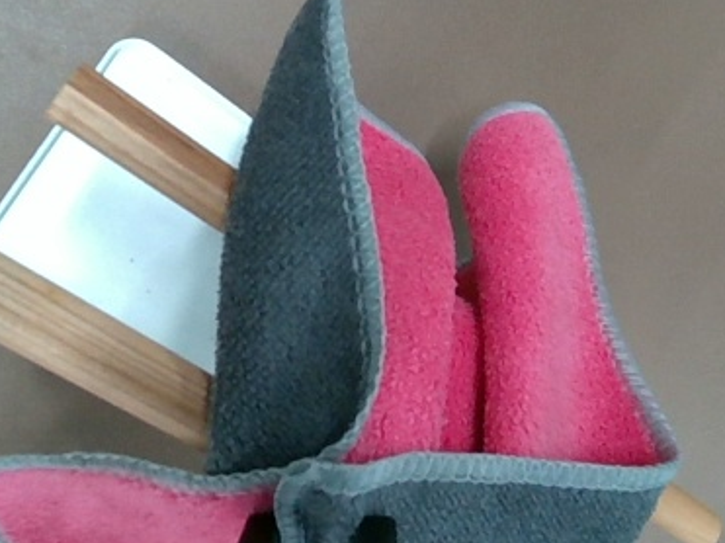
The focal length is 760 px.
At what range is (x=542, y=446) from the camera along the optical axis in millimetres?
182

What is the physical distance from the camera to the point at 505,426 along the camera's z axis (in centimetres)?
18.1

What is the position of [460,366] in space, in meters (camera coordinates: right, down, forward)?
(0.025, 0.024, 0.191)

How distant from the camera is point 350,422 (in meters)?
0.147

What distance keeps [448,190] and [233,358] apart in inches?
6.80

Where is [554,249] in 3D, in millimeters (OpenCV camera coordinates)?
(53, -6, 211)

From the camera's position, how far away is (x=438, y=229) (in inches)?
7.40

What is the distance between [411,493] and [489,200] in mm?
96

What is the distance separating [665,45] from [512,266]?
7.23 inches

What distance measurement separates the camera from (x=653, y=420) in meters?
0.203

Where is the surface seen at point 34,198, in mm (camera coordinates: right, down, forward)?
(-110, -24, 253)

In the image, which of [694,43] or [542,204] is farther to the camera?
[694,43]

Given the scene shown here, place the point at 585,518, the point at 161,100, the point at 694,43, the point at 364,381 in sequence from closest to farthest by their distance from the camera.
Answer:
the point at 364,381 → the point at 585,518 → the point at 161,100 → the point at 694,43

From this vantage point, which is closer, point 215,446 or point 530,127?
point 215,446

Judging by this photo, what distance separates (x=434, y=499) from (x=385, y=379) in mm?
26

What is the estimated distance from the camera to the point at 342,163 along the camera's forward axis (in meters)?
0.159

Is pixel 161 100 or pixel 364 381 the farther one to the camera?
pixel 161 100

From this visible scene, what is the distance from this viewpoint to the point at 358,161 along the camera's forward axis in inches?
6.31

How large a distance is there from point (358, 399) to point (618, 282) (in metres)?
0.229

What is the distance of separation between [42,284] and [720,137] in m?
0.312

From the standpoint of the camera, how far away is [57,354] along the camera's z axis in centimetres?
14.4

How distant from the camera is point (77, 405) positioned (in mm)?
273

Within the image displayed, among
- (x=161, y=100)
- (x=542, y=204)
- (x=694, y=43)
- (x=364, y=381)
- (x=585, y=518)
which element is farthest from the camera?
(x=694, y=43)
